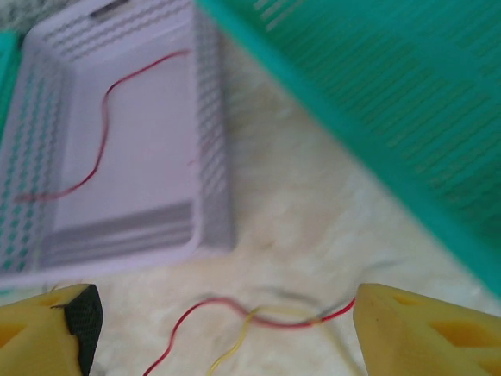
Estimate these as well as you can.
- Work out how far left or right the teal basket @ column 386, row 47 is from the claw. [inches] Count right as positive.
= 5.9
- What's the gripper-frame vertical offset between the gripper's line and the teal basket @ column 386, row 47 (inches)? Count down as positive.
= -1.6
